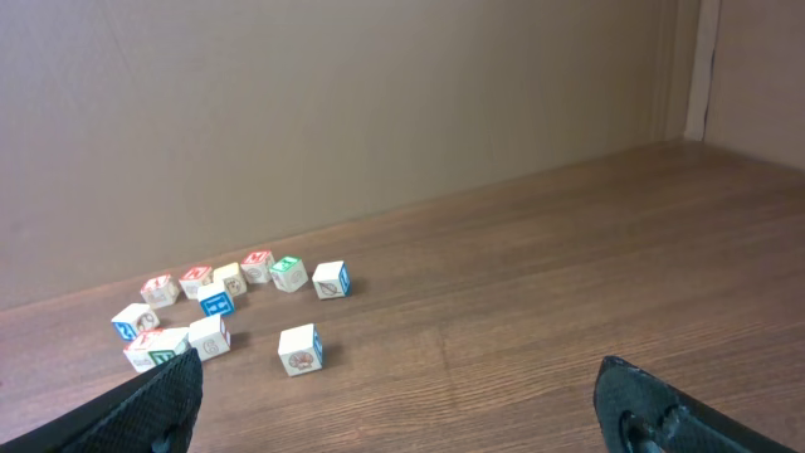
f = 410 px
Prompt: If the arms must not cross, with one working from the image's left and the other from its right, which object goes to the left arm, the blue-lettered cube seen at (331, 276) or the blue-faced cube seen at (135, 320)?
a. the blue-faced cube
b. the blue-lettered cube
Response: a

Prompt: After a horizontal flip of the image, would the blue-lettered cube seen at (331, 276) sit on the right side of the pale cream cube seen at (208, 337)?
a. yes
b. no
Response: b

